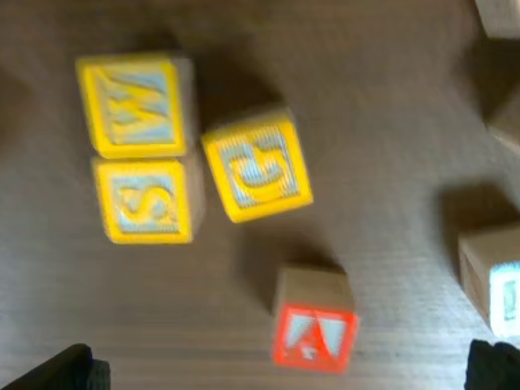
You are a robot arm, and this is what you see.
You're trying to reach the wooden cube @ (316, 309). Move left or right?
right
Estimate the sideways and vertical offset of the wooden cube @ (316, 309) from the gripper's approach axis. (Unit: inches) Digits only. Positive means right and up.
0.8, -1.3
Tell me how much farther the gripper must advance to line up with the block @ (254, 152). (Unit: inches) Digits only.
2.7
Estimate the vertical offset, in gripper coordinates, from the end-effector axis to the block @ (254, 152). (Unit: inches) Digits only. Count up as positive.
1.1
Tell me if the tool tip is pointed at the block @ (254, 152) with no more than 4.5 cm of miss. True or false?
true
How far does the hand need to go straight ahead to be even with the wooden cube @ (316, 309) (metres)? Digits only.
0.067
